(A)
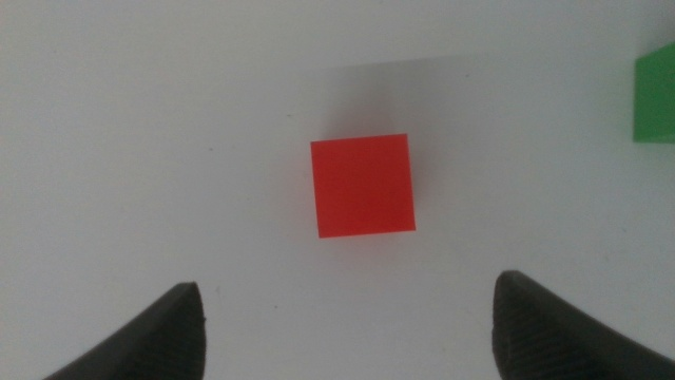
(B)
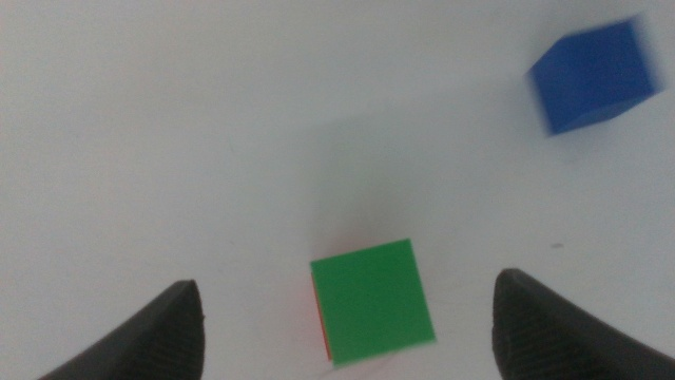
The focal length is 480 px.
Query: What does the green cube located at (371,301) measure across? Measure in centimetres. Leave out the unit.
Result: 4.6
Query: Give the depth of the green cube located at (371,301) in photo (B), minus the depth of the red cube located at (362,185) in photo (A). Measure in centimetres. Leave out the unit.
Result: -3.3
